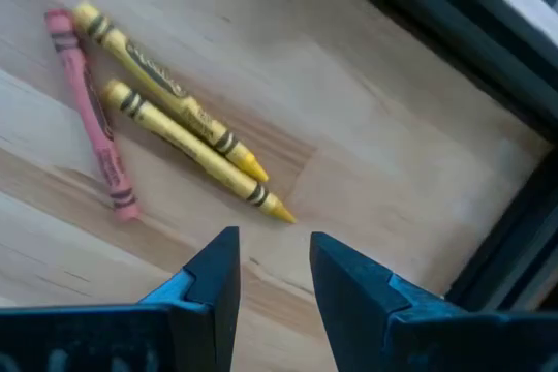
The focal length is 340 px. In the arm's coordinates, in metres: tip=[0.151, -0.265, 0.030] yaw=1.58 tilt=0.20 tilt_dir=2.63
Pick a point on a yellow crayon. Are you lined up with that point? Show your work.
Yellow crayon: at (123, 98)
Spot straight below the gripper: (268, 213)
Offset right in the image ≈ -0.057 m
Offset up in the image ≈ 0.048 m
Image right, in the arm's axes = (cos(yaw), sin(yaw)) = (cos(1.58), sin(1.58)) = (-0.009, 1.000)
Image up, in the arm's axes = (-sin(yaw), cos(yaw)) = (-1.000, -0.009)
Move = offset right * image right + offset up * image up = -0.057 * (-0.009, 1.000) + 0.048 * (-1.000, -0.009) = (-0.047, -0.057) m
Target = tip + move = (0.151, -0.265) + (-0.047, -0.057) = (0.104, -0.322) m
Distance to move = sqrt((-0.047)^2 + (-0.057)^2) = 0.074 m
Lined up (within 0.02 m)? 0.074 >= 0.02, so no
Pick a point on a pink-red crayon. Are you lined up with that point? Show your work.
Pink-red crayon: at (58, 17)
Spot straight below the gripper: (268, 213)
Offset right in the image ≈ -0.078 m
Offset up in the image ≈ 0.076 m
Image right, in the arm's axes = (cos(yaw), sin(yaw)) = (cos(1.58), sin(1.58)) = (-0.009, 1.000)
Image up, in the arm's axes = (-sin(yaw), cos(yaw)) = (-1.000, -0.009)
Move = offset right * image right + offset up * image up = -0.078 * (-0.009, 1.000) + 0.076 * (-1.000, -0.009) = (-0.075, -0.079) m
Target = tip + move = (0.151, -0.265) + (-0.075, -0.079) = (0.076, -0.344) m
Distance to move = sqrt((-0.075)^2 + (-0.079)^2) = 0.109 m
Lined up (within 0.02 m)? 0.109 >= 0.02, so no
